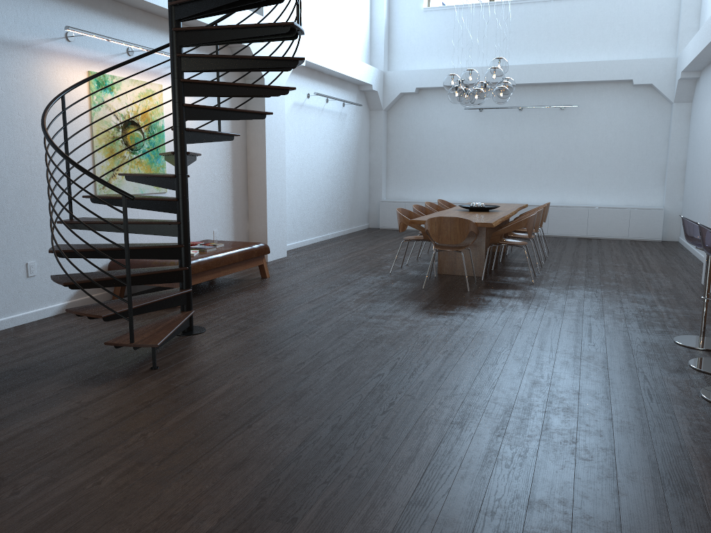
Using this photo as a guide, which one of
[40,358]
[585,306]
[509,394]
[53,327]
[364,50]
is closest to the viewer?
[509,394]

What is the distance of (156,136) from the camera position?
270 inches

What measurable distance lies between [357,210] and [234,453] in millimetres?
10231

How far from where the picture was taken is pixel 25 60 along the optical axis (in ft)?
17.2

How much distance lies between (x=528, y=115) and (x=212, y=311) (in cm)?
894

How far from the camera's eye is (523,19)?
12.2 metres

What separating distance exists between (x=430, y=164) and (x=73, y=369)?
10242 mm

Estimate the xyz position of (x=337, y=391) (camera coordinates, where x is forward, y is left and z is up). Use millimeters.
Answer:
(3833, 115, -776)

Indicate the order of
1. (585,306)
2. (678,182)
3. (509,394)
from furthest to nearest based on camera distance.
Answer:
(678,182) → (585,306) → (509,394)

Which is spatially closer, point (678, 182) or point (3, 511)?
point (3, 511)

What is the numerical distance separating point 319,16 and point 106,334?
7.53m

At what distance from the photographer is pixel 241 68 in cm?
488

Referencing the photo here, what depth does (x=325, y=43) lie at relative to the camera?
1097 centimetres

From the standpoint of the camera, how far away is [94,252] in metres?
4.78

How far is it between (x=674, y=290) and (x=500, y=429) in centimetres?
473

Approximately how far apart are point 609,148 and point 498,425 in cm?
1017

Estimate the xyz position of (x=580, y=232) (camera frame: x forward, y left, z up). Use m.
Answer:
(12.05, -4.41, 0.66)

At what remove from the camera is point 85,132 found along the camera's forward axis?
590 centimetres

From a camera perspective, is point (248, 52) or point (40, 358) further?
point (248, 52)

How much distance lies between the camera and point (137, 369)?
4208mm

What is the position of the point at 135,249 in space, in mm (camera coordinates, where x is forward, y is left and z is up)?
(4866, 1737, 134)

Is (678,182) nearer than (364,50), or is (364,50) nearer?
(678,182)

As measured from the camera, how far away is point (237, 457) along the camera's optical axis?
2956mm
